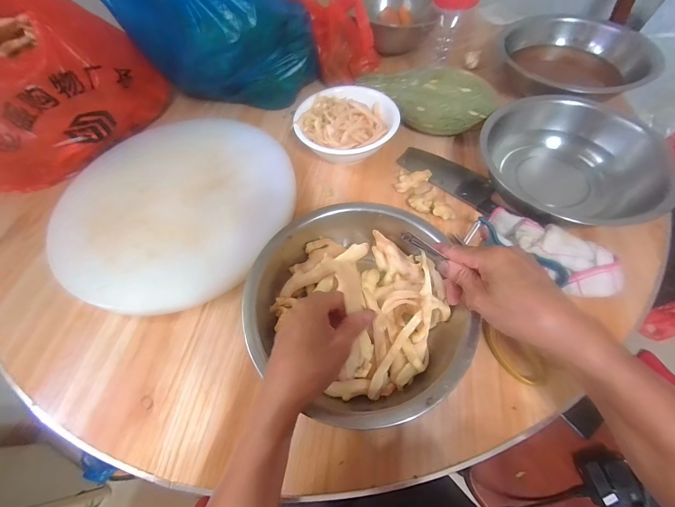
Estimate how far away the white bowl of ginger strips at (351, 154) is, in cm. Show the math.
Edge pixels: (292, 122), (400, 122)
Real span ≈ 20.8 cm
Span in pixels = 400 − 292 = 108 px
Focal length ≈ 290 px
Distance = focal length × real span / span in pixels = 290 × 20.8 / 108 = 55.9 cm
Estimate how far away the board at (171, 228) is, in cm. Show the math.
Edge pixels: (50, 215), (293, 213)
Real span ≈ 41.7 cm
Span in pixels = √((293 − 50)² + (215 − 213)²) = 243 px
Distance = focal length × real span / span in pixels = 290 × 41.7 / 243 = 49.8 cm
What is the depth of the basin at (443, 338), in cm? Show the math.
Edge pixels: (241, 320), (481, 320)
Real span ≈ 32.0 cm
Span in pixels = 481 − 241 = 240 px
Distance = focal length × real span / span in pixels = 290 × 32.0 / 240 = 38.7 cm
